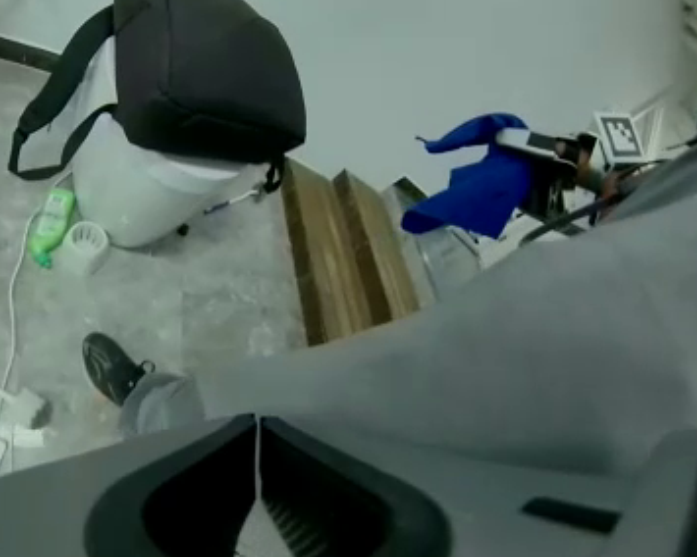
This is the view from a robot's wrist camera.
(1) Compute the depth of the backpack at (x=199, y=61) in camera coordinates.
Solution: 333 mm
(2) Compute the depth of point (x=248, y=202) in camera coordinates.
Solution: 1180 mm
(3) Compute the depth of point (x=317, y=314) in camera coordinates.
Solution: 1164 mm
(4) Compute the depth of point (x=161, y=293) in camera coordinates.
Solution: 720 mm
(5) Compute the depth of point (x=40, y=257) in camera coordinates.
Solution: 453 mm
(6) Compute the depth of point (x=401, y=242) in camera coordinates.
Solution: 1875 mm
